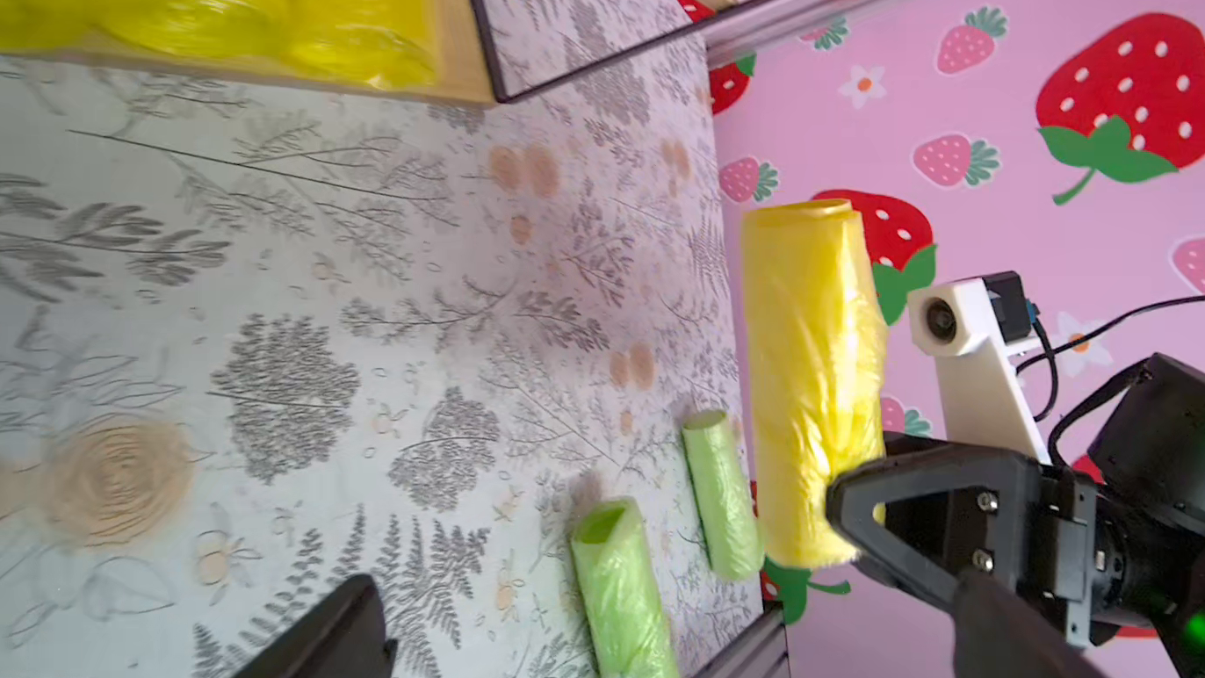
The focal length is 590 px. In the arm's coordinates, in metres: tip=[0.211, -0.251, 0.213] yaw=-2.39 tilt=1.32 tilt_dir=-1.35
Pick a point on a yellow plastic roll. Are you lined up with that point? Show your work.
Yellow plastic roll: at (809, 294)
Going straight down, the gripper lands at: (76, 608)
Gap right in the picture ≈ 0.097 m
Gap up in the picture ≈ 0.093 m
Picture right, in the arm's axes = (cos(yaw), sin(yaw)) = (cos(-2.39), sin(-2.39)) = (-0.731, -0.683)
Picture up, in the arm's axes = (-sin(yaw), cos(yaw)) = (0.683, -0.731)
Move = gap right × picture right + gap up × picture up = 0.097 × (-0.731, -0.683) + 0.093 × (0.683, -0.731) = (-0.007, -0.134) m
Target = tip + move = (0.211, -0.251) + (-0.007, -0.134) = (0.204, -0.385) m
Distance to move = √((-0.007)² + (-0.134)²) = 0.134 m
Lined up (within 0.02 m)? 0.134 ≥ 0.02, so no
